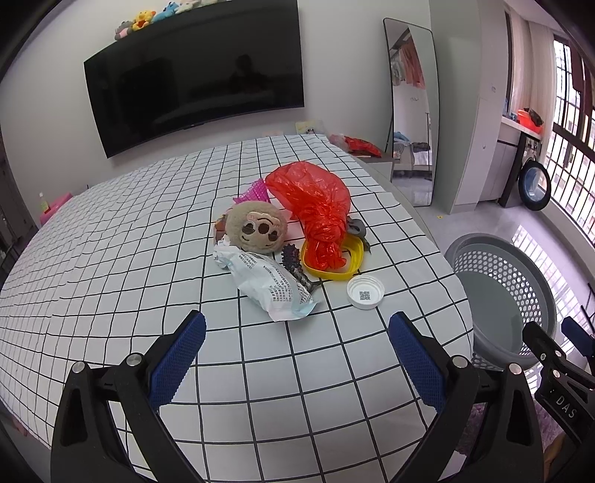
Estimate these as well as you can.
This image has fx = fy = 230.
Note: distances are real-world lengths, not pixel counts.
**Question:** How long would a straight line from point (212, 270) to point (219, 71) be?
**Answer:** 1316 mm.

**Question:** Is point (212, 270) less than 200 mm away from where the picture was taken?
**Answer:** No.

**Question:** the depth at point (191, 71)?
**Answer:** 924 mm.

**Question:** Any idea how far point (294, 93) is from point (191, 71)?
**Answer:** 654 mm.

